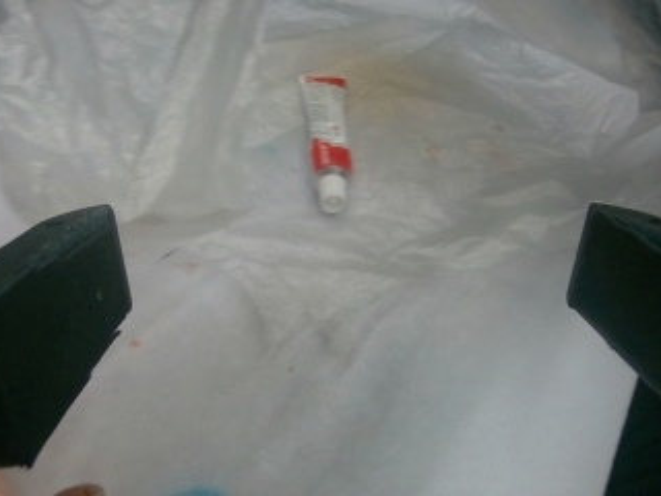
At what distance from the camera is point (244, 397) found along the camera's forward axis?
0.18 metres

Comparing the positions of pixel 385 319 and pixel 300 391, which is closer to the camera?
pixel 300 391

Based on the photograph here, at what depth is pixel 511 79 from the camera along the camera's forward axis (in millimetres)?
359

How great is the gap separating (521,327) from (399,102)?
0.18m

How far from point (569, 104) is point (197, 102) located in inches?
10.71

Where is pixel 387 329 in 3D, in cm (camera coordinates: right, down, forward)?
(2.6, 3.7, 20.6)

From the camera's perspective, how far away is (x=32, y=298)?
0.06 m

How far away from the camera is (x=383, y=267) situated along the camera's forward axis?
0.744 feet

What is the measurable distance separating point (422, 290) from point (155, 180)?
0.497ft

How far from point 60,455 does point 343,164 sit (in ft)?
0.59

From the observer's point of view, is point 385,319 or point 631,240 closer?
point 631,240

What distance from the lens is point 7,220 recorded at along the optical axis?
21.3 centimetres

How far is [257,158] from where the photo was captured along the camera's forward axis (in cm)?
26.2

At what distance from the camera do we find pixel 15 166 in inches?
9.17

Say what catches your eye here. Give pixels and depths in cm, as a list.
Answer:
- white cap (333, 197): 23.6 cm

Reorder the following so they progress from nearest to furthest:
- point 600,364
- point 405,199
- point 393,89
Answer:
1. point 600,364
2. point 405,199
3. point 393,89

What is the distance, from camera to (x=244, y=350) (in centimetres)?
19.1

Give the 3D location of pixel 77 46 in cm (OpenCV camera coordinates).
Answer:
(-17.1, -13.6, 29.9)
